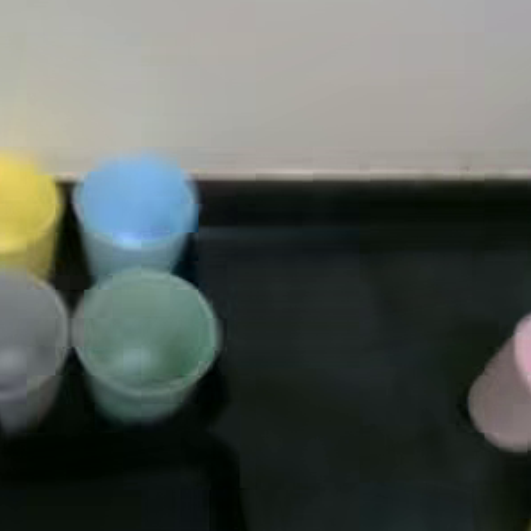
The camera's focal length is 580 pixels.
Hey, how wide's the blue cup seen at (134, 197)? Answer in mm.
Just about 78 mm.
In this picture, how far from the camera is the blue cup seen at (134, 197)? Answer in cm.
Maybe 40 cm.
